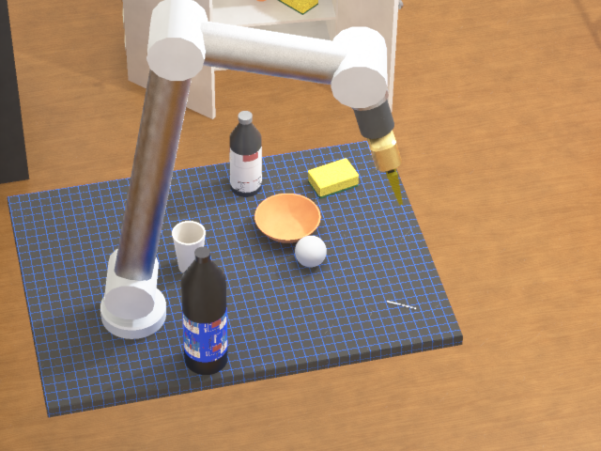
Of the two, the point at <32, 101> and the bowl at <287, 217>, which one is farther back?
the point at <32, 101>

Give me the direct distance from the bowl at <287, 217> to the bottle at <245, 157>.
approximately 0.16 metres

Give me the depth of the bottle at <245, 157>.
approximately 4.11 metres

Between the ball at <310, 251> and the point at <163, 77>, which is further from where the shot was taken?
the ball at <310, 251>

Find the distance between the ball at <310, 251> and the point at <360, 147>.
approximately 0.40 metres

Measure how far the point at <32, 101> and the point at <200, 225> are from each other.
approximately 1.97 metres

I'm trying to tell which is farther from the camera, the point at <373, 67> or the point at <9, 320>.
the point at <9, 320>

